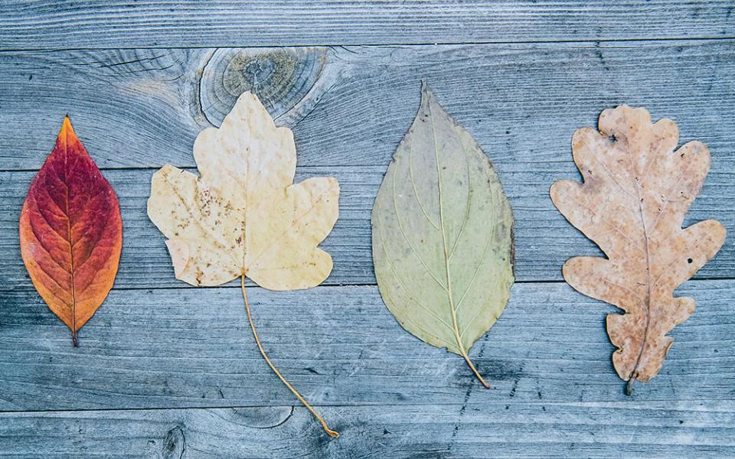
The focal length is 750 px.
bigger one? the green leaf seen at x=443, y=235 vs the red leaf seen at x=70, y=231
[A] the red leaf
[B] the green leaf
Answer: B
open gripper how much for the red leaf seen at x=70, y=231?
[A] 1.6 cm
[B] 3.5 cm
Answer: B
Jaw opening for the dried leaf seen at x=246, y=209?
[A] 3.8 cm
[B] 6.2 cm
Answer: B
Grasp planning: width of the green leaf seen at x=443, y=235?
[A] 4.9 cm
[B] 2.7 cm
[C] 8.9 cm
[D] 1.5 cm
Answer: A
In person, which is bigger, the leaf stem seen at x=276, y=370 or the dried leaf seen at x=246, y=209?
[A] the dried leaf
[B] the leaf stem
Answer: A
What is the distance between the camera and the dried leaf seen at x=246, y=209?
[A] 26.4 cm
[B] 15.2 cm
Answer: A
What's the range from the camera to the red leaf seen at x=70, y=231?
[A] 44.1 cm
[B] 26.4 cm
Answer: B
